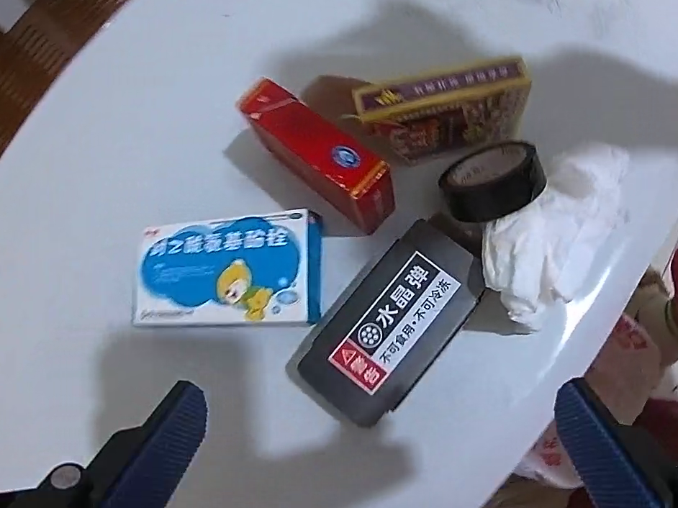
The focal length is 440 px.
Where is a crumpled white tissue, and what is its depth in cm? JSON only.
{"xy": [556, 229], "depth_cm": 20.9}
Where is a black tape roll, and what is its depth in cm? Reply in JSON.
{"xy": [493, 183], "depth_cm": 20.0}
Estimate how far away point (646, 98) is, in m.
0.255
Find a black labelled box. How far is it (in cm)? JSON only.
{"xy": [391, 323], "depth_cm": 20.8}
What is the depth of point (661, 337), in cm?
58.6
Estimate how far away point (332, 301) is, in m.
0.240
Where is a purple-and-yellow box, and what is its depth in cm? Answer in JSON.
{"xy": [445, 107], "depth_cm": 20.4}
